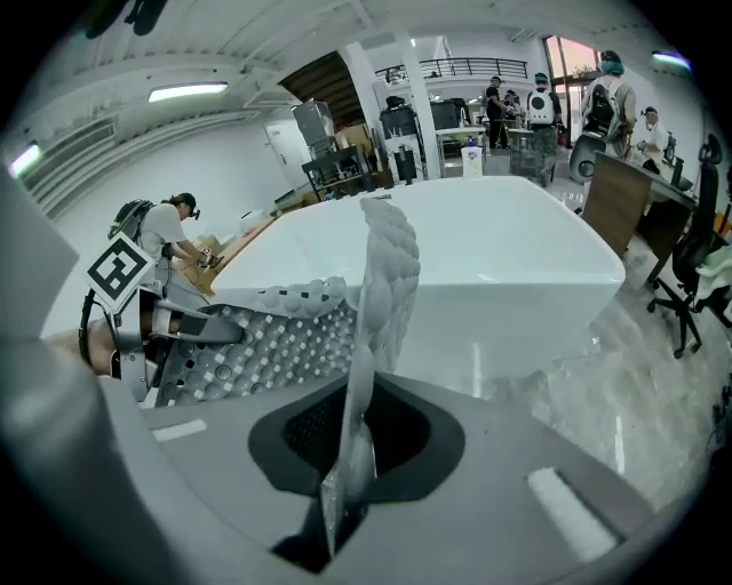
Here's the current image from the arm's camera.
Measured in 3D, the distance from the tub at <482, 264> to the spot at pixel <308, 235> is 105 cm.
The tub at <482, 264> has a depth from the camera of 81 cm.
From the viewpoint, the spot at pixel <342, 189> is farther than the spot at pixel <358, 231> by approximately 178 cm.
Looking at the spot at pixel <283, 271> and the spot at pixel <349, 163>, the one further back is the spot at pixel <349, 163>.
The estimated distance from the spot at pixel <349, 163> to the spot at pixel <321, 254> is 248 cm.
